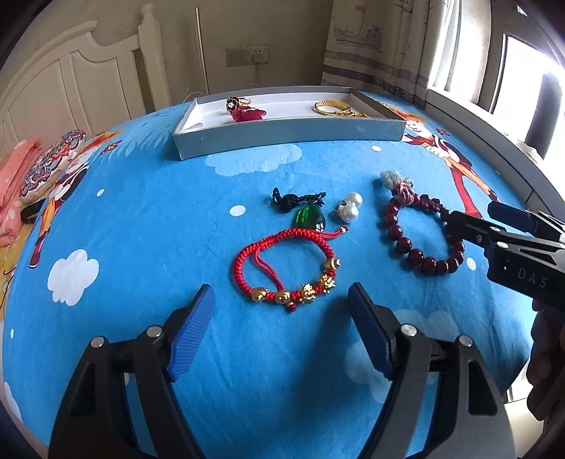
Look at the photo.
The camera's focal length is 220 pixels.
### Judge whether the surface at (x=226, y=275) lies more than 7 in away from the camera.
no

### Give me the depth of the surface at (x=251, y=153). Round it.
roughly 22 cm

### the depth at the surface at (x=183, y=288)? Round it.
roughly 13 cm

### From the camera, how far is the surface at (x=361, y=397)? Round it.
roughly 8 cm

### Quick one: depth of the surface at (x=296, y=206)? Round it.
roughly 16 cm

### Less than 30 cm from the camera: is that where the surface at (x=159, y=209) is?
yes

